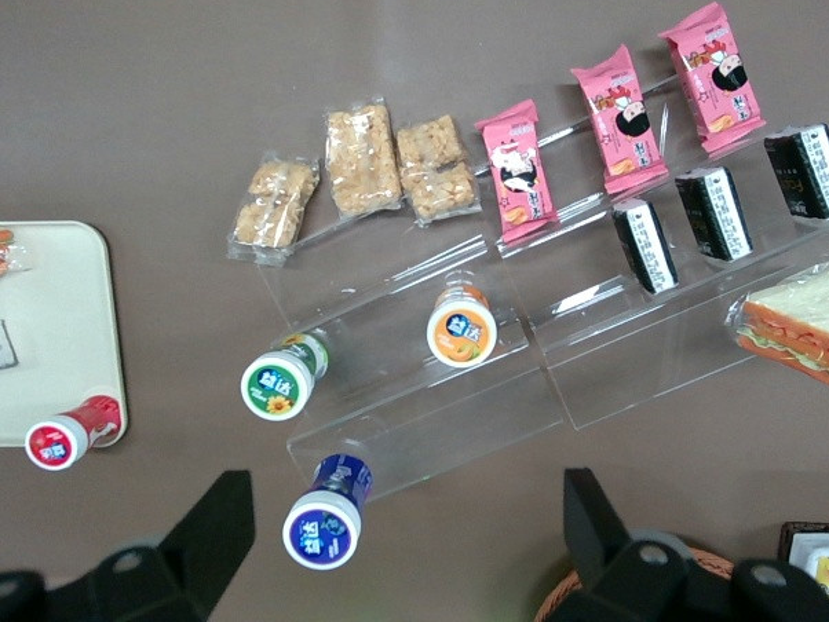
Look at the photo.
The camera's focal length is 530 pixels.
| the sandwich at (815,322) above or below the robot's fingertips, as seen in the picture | Above |
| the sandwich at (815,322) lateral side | Right |
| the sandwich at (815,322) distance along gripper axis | 8.2 inches |
